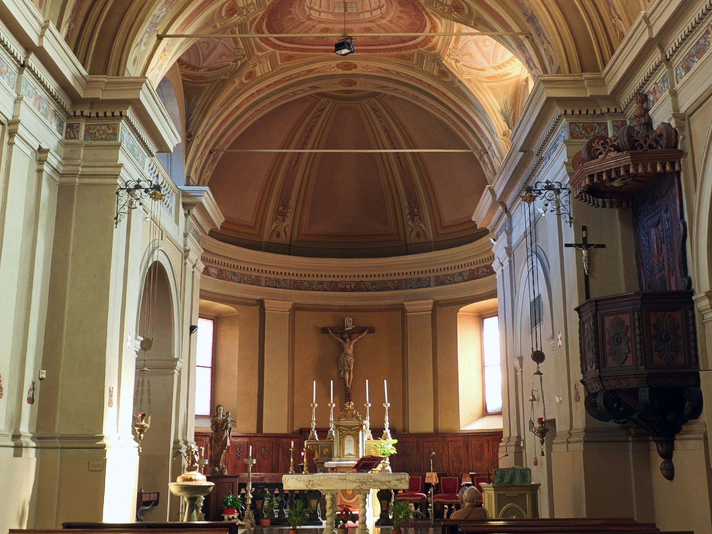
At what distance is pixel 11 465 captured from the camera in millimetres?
9068

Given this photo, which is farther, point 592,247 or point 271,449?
point 271,449

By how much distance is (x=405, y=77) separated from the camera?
57.2ft

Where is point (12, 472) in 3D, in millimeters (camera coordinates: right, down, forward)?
(-3481, 2078, 9117)

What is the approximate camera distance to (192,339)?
16.0 metres

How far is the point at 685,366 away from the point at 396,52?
32.3ft

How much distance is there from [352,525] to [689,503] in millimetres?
5857

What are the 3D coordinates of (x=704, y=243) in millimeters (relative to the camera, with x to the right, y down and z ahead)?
(3235, -222, 8309)

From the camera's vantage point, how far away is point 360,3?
1539 centimetres

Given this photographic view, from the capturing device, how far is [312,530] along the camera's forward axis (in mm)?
13860

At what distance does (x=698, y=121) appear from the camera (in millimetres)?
8686

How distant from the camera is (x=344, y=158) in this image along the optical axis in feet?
68.1

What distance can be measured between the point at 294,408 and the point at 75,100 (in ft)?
35.5

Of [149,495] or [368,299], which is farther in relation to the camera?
[368,299]

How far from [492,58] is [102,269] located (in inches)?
327

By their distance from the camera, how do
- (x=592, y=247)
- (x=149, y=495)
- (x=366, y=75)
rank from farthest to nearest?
1. (x=366, y=75)
2. (x=149, y=495)
3. (x=592, y=247)

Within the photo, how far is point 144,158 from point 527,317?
6.31 meters

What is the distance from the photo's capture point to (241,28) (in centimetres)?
1512

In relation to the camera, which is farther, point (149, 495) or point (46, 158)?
point (149, 495)

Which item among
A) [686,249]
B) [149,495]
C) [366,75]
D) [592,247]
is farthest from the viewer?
[366,75]

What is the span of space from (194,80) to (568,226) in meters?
8.09

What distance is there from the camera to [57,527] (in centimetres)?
992

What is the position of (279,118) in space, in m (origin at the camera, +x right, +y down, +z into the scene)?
(-1.70, -3.27, 19.59)
